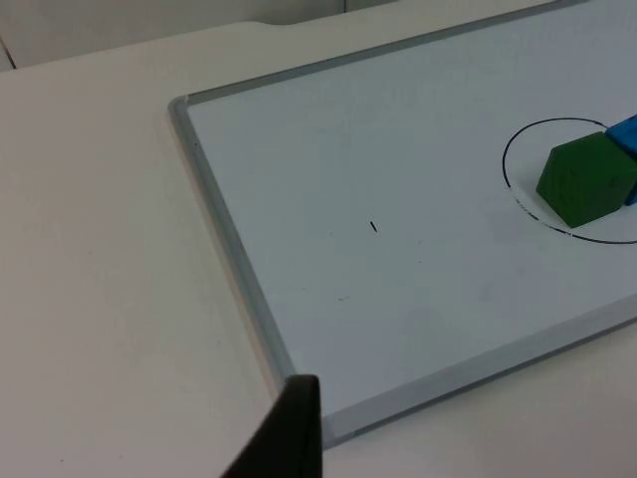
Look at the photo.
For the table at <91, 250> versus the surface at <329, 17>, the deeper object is the surface at <329, 17>.
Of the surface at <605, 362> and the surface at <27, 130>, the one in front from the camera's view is the surface at <605, 362>.
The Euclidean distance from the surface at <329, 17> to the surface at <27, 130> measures 36 cm.
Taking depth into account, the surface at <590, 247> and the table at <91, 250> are 40 cm apart.
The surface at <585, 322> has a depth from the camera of 44 cm.
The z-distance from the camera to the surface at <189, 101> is 62 cm.
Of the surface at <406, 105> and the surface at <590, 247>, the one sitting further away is the surface at <406, 105>.
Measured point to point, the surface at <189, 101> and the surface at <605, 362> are 44 cm apart.
